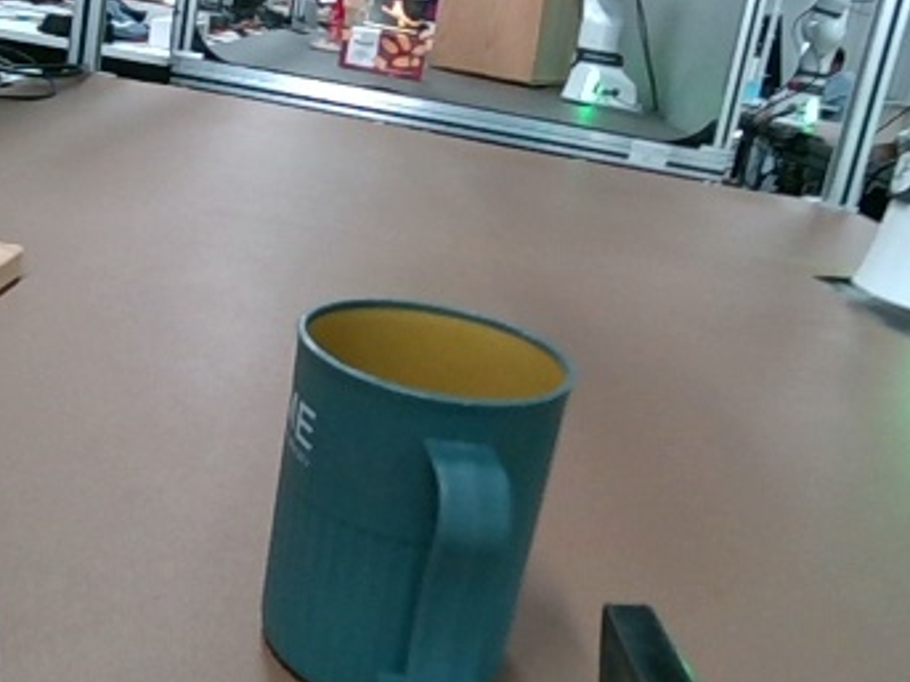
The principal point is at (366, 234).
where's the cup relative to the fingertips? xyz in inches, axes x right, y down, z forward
(1.0, -0.7, 3.6)
